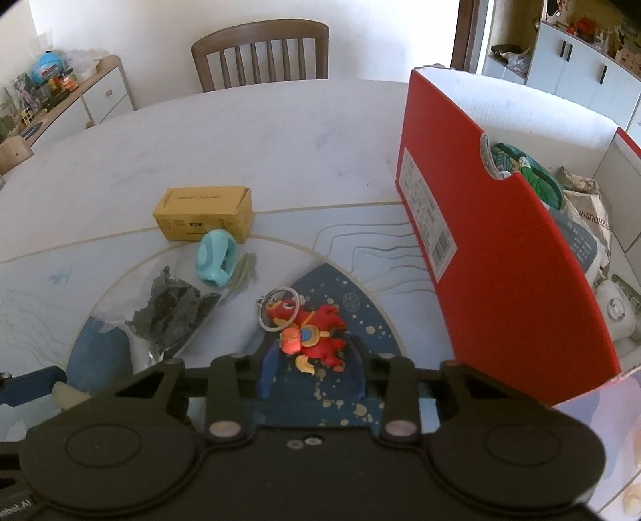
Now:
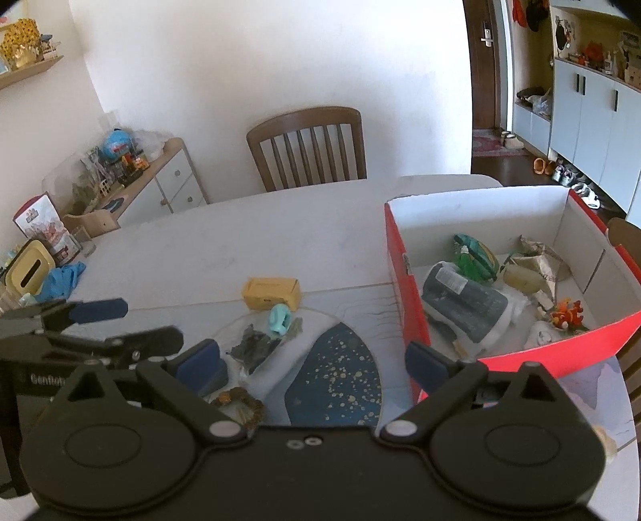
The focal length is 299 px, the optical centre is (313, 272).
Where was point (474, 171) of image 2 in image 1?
hidden
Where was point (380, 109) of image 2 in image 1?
[350, 27]
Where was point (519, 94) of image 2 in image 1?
[493, 48]
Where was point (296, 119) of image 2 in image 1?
[251, 31]
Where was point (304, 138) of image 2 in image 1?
[259, 52]
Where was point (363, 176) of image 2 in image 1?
hidden
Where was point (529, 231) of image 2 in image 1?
[571, 163]
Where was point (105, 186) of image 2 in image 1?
[27, 114]
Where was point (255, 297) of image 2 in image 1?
[175, 220]
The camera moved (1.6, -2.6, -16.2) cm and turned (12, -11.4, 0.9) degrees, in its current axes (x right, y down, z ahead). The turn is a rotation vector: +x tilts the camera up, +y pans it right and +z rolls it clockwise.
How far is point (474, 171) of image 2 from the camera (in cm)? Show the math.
Same point in image 1: hidden, so can't triangulate
Depth by eye ≈ 202.0 cm
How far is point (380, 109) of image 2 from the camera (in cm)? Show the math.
Same point in image 1: (350, 27)
Lens distortion: too large to triangulate
Depth by eye ≈ 108.7 cm
